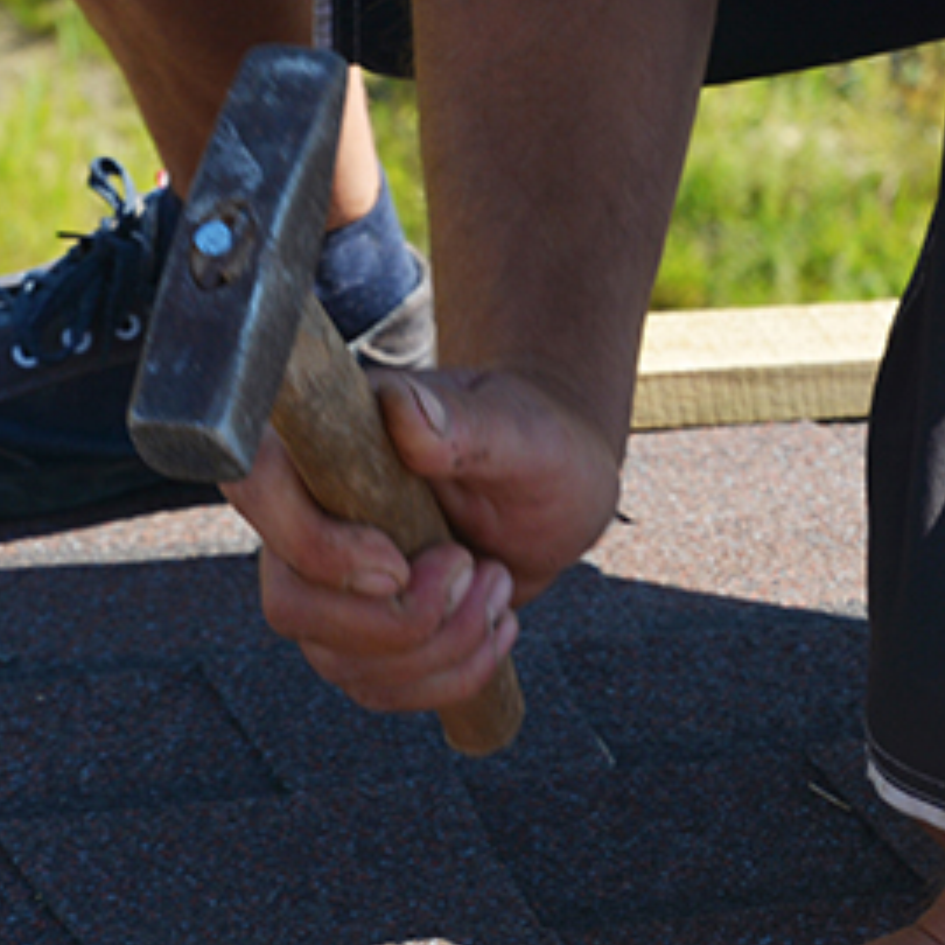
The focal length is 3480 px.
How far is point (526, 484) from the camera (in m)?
1.11
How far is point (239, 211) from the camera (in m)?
0.96
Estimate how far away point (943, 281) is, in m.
1.25
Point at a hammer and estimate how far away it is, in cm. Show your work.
Location: (281, 334)
Endpoints: (246, 54), (456, 747)
Size in the image = √((456 − 246)² + (747 − 54)²) = 724 px
Physical size ≈ 20.2 cm
Distance = focal length × physical size ÷ size in the image = 3480 × 20.2 ÷ 724 = 97.1 cm
